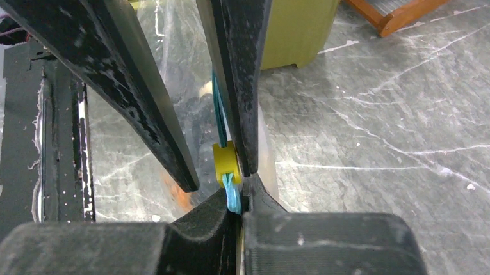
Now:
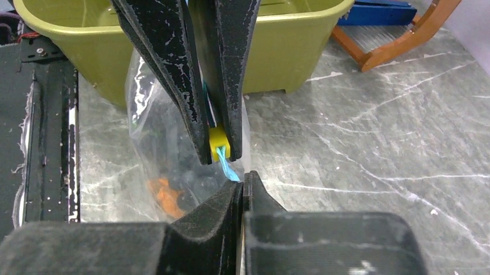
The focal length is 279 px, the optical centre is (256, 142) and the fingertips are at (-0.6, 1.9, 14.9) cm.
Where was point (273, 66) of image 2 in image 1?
[280, 39]
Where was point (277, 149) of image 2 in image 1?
[290, 129]
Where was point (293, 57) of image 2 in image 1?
[300, 27]
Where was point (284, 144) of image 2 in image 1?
[298, 122]
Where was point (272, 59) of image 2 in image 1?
[277, 30]
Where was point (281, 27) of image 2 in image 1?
out of view
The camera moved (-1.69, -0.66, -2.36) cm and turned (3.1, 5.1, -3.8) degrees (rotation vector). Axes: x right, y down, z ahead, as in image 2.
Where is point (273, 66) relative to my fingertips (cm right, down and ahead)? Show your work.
Same point in image 1: (280, 39)
Lens distortion: small
Corrected for the turn = (280, 39) rotated by (-3.1, -5.1, 3.8) degrees = (261, 57)
Disparity in x = 261 - 273 = -12 px
Pixels from centre = 261 - 256 = 5 px
Depth = (focal length * move right - pixels from centre * move ahead) / disparity = (279 * (-1.69) - 5 * (-2.36)) / (-12) = (-471.51 - (-11.8)) / (-12) = -459.71 / (-12) = 38.3 cm
Right of the camera = (x - centre x) * depth / focal length = (273 - 256) * 38.3 / 279 = 2.3 cm
Down from the camera = (y - centre y) * depth / focal length = (66 - 142) * 38.3 / 279 = -10.4 cm
From the fingertips = (right, down, depth) - fingertips = (2.3, -10.4, 38.3) - (-0.6, 1.9, 14.9) = (2.9, -12.3, 23.4) cm
Is that point where the fingertips would close? no
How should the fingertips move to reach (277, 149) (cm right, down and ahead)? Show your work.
Same point in image 1: (290, 129)
Lens distortion: small, but the parallax is too slight for a reliable depth
Depth by eye: about 40.9 cm
Right of the camera: about 3.1 cm
Down from the camera: about 1.2 cm
From the fingertips = (right, down, depth) - fingertips = (3.1, 1.2, 40.9) - (-0.6, 1.9, 14.9) = (3.7, -0.7, 26.0) cm
Is that point where the fingertips would close? no
